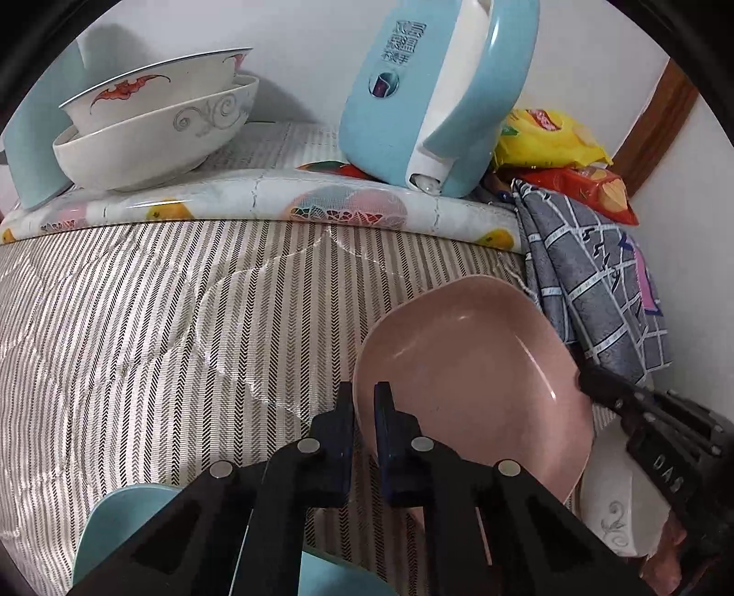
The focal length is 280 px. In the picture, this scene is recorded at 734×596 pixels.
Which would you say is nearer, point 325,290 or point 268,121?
point 325,290

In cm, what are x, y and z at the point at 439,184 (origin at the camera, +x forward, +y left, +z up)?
(19.8, -6.1, 10.6)

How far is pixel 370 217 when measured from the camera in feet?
0.58

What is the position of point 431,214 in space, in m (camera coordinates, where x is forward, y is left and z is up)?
(0.181, -0.048, 0.072)

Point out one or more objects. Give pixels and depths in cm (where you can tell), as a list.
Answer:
- pink plate (472, 380): 15.1 cm
- striped quilted bed (151, 330): 12.4 cm
- fruit-printed mat (275, 201): 16.0 cm
- large blue kettle (431, 91): 13.8 cm
- blue plate (124, 517)

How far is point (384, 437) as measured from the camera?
8.4 cm

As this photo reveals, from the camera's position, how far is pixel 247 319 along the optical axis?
0.14 m

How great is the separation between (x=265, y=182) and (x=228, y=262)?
0.06 metres

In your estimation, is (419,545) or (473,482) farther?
(419,545)

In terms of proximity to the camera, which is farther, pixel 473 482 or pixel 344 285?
pixel 344 285

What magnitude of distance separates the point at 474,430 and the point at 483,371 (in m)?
0.04

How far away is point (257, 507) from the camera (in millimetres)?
52

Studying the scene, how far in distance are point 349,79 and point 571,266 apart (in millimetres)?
296

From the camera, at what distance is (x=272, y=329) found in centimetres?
14.2

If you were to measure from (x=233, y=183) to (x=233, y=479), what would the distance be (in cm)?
16.8

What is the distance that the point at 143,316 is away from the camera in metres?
0.13

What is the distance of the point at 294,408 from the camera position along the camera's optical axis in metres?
0.13

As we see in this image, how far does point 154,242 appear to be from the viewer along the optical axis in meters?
0.15
